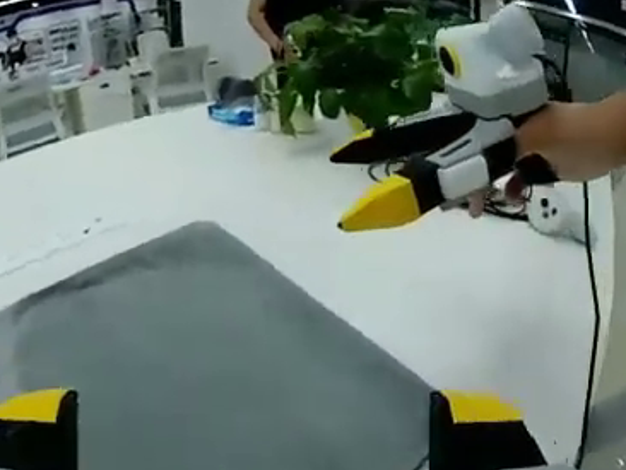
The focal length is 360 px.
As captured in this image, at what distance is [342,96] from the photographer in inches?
24.26

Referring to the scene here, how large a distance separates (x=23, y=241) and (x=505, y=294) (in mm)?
639

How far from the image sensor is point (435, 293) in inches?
14.73

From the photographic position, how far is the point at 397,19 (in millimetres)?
585

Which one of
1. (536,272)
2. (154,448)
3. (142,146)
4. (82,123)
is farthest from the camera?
(82,123)

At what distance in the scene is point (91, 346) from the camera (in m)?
0.274

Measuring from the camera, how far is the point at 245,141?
77.2cm

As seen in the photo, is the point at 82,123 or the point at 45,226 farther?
the point at 82,123

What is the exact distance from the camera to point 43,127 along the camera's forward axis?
6.234 ft

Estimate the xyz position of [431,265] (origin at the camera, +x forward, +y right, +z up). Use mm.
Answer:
(414, 142, -36)

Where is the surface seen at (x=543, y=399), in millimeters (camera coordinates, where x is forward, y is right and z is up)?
(252, 210, -144)

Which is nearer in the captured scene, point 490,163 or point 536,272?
point 490,163

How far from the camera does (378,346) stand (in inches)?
12.18

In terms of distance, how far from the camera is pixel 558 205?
478 millimetres

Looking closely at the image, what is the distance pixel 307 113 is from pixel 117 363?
0.659m

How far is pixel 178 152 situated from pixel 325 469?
0.660m

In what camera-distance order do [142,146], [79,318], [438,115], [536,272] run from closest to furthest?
1. [438,115]
2. [79,318]
3. [536,272]
4. [142,146]

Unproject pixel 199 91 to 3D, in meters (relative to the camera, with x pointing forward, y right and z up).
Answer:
(2.608, -0.875, 1.139)

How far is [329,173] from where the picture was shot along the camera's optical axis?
628 mm

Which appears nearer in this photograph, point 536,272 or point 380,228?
point 380,228

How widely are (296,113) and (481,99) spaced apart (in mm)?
585

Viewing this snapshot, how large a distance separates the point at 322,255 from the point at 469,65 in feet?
0.893

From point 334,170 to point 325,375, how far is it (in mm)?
434
